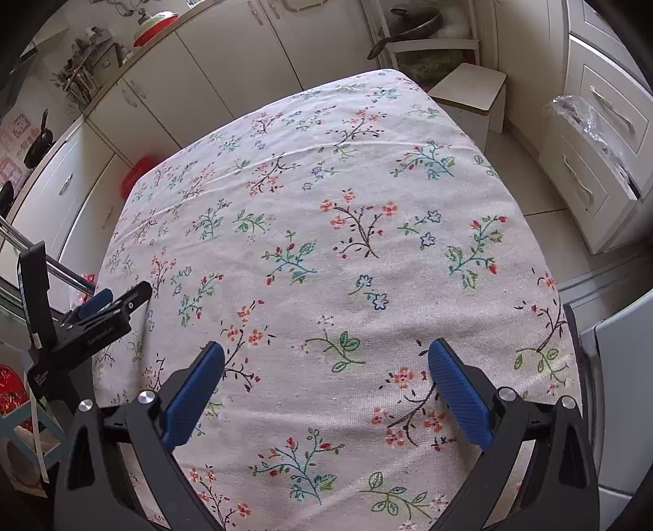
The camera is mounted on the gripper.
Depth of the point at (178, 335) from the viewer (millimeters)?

About 172 millimetres from the camera.

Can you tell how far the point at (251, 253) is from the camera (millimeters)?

About 181 millimetres.

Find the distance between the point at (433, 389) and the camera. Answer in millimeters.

Maybe 104 millimetres.

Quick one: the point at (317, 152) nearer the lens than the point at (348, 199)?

Nope.

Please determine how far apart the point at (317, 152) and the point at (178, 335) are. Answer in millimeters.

199 millimetres

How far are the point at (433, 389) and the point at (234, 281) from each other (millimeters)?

They're about 147 millimetres apart.

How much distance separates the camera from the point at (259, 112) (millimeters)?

Its depth is about 298 millimetres.

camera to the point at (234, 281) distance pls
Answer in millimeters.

Around 176 millimetres.

